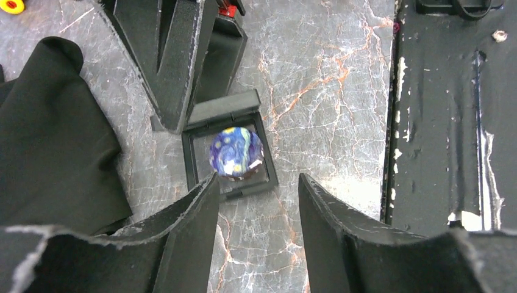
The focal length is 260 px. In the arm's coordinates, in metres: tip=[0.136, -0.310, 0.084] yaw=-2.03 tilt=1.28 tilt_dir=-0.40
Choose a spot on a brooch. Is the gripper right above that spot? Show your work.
Brooch: pixel (236, 151)
Spot straight below the gripper: (278, 204)
Error right in the picture ≈ -0.025 m
Error up in the picture ≈ 0.032 m
Picture right, in the arm's axes = (cos(yaw), sin(yaw)) = (cos(-2.03), sin(-2.03)) = (-0.443, -0.896)
Picture up, in the arm's axes = (-sin(yaw), cos(yaw)) = (0.896, -0.443)
Move = error right × picture right + error up × picture up = -0.025 × (-0.443, -0.896) + 0.032 × (0.896, -0.443) = (0.040, 0.008) m
Goal = tip + move = (0.136, -0.310) + (0.040, 0.008) = (0.176, -0.302) m
Distance to move = √(0.040² + 0.008²) = 0.041 m
Lined up (within 0.02 m)? 0.041 ≥ 0.02, so no
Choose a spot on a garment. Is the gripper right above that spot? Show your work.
Garment: pixel (49, 141)
Spot straight below the gripper: (278, 204)
Error right in the picture ≈ -0.219 m
Error up in the picture ≈ 0.064 m
Picture right, in the arm's axes = (cos(yaw), sin(yaw)) = (cos(-2.03), sin(-2.03)) = (-0.443, -0.896)
Picture up, in the arm's axes = (-sin(yaw), cos(yaw)) = (0.896, -0.443)
Move = error right × picture right + error up × picture up = -0.219 × (-0.443, -0.896) + 0.064 × (0.896, -0.443) = (0.154, 0.168) m
Goal = tip + move = (0.136, -0.310) + (0.154, 0.168) = (0.290, -0.142) m
Distance to move = √(0.154² + 0.168²) = 0.228 m
Lined up (within 0.02 m)? 0.228 ≥ 0.02, so no
